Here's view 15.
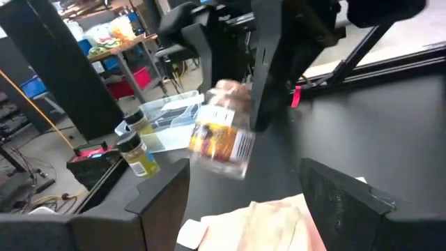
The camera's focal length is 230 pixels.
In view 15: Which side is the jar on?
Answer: Left
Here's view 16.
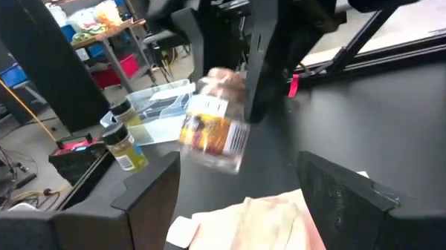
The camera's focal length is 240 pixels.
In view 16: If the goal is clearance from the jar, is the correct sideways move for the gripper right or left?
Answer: Right
